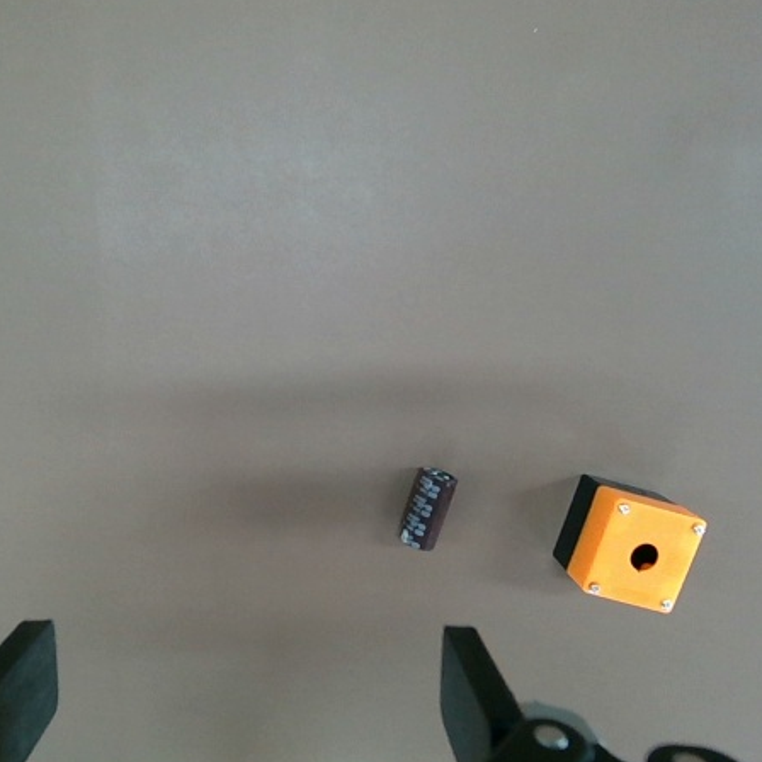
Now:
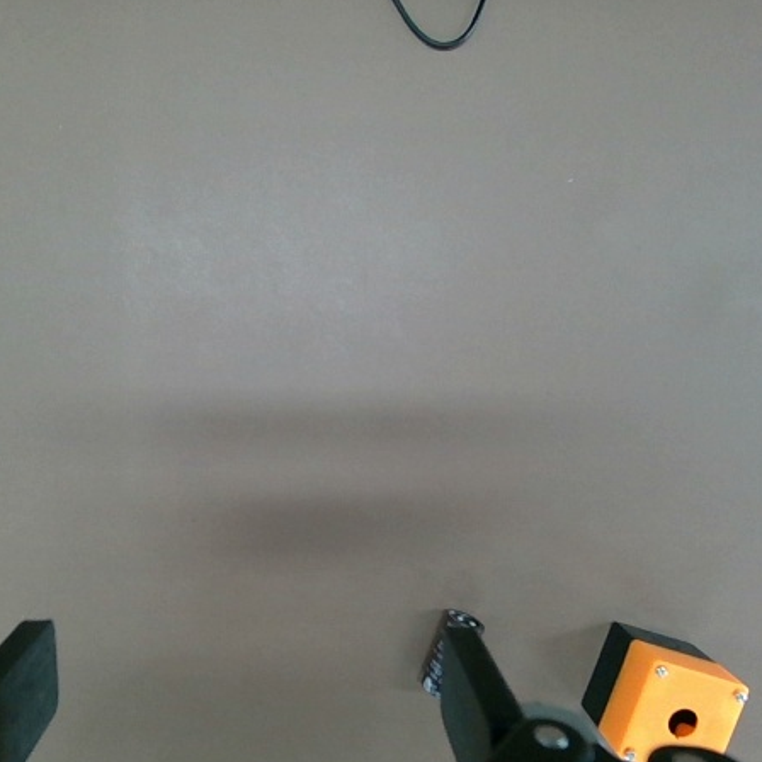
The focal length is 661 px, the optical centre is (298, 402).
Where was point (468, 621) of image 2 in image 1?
[442, 476]
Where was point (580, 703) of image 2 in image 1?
[552, 553]
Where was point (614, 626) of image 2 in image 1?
[584, 478]
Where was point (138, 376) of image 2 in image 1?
[115, 246]
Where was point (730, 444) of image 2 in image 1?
[695, 296]
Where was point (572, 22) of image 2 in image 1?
out of view
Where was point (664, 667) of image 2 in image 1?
[626, 505]
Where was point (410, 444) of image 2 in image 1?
[382, 305]
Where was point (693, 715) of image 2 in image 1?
[653, 549]
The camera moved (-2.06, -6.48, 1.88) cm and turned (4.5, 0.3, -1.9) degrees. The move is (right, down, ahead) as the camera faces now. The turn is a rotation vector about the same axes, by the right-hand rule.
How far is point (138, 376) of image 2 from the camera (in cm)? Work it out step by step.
In image 1: (115, 246)
Lens distortion: small
Corrected for the turn = (115, 246) rotated by (-4.5, -0.3, 1.9) degrees = (118, 294)
Shift in y = 294 - 376 = -82 px
Pixels from centre = 294 - 402 = -108 px
Depth = (focal length × move down - pixels from centre × move ahead) / shift = (661 × (-6.48) - (-108) × 1.88) / (-82) = (-4283.28 - (-203.04)) / (-82) = -4080.24 / (-82) = 49.8 cm
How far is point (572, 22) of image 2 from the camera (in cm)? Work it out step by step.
In image 1: out of view, so can't triangulate
Depth by eye ≈ 46.3 cm
